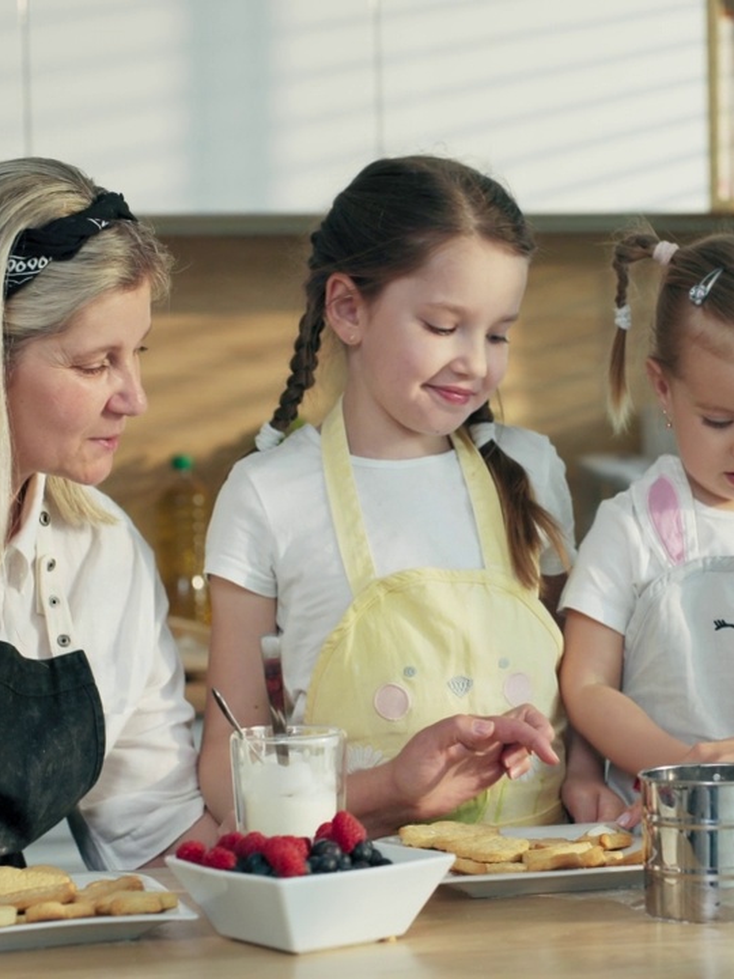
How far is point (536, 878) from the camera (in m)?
1.380
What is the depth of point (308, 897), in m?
1.215
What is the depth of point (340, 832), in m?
1.253
